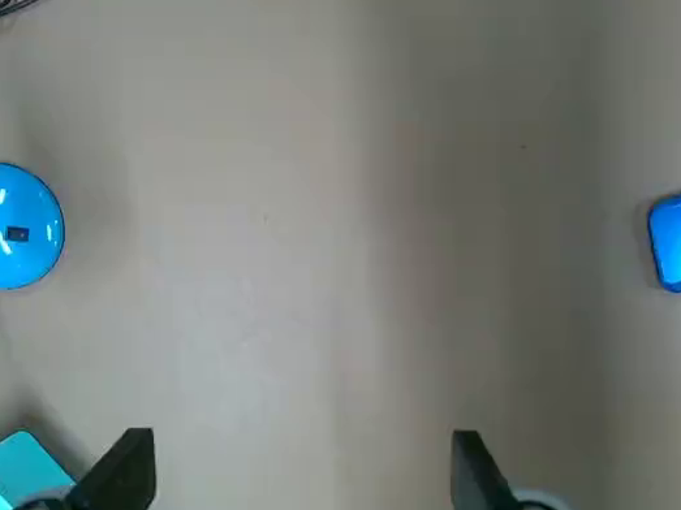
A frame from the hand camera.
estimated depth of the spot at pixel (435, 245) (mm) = 582
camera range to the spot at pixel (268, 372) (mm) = 594
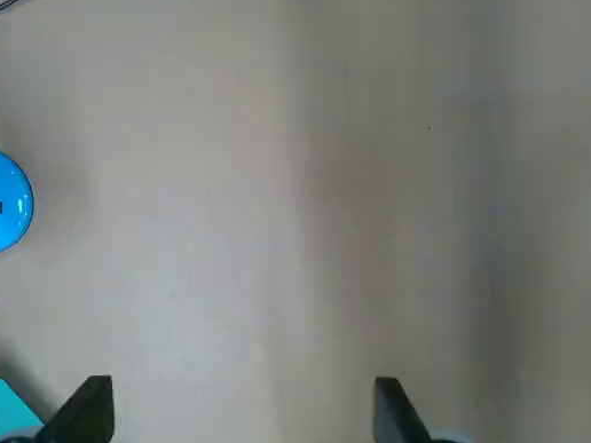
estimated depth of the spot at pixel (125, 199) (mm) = 573
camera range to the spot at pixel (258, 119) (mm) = 575
